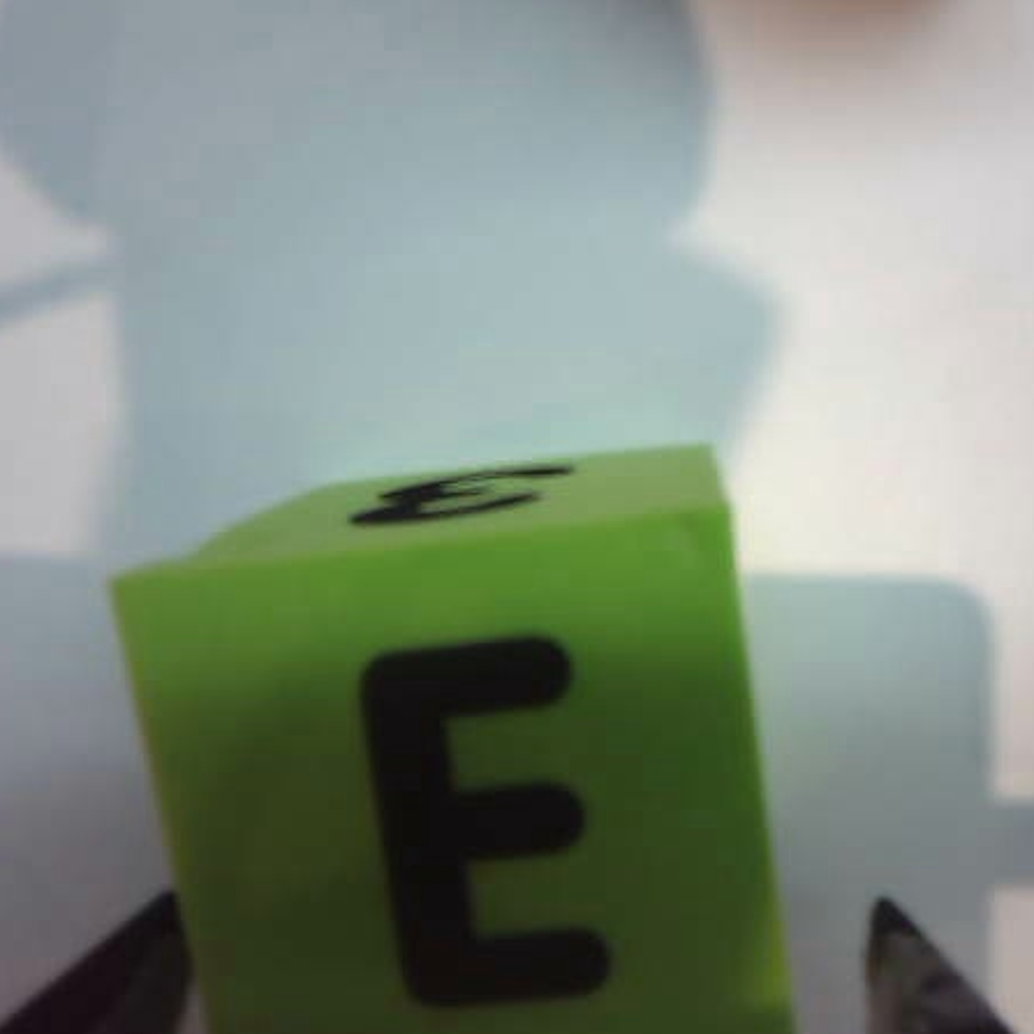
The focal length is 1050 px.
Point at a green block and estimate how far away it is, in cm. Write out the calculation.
Pixel: (445, 708)
Opposite edges: (166, 825), (758, 752)
Size in the image = √((758 − 166)² + (825 − 752)²) = 596 px
True size ≈ 4.8 cm
Depth = focal length × true size / size in the image = 1050 × 4.8 / 596 = 8.5 cm
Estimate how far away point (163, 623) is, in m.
0.082
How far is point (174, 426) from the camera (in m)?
0.132
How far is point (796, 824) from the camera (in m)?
0.136
